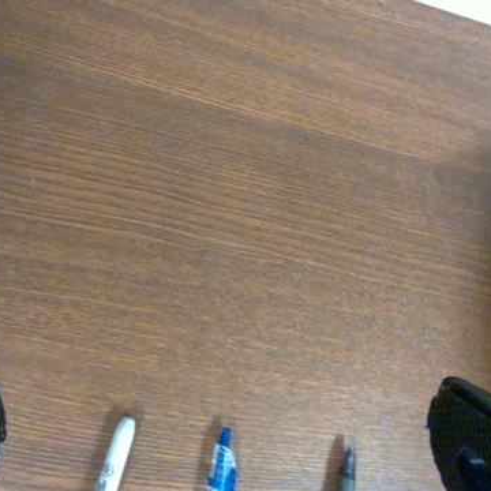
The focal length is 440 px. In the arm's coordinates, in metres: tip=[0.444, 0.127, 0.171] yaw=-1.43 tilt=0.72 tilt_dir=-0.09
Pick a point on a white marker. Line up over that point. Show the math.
White marker: at (123, 435)
Where the gripper would land: (162, 372)
Gap right in the image ≈ -0.021 m
Gap up in the image ≈ -0.034 m
Image right, in the arm's axes = (cos(yaw), sin(yaw)) = (cos(-1.43), sin(-1.43)) = (0.140, -0.990)
Image up, in the arm's axes = (-sin(yaw), cos(yaw)) = (0.990, 0.140)
Move = gap right · image right + gap up · image up = -0.021 · (0.140, -0.990) + (-0.034) · (0.990, 0.140) = (-0.037, 0.016) m
New position = tip + move = (0.444, 0.127) + (-0.037, 0.016) = (0.407, 0.143) m
Length of the move = √((-0.037)² + 0.016²) = 0.040 m
Already lined up (within 0.02 m)? 0.040 ≥ 0.02, so no
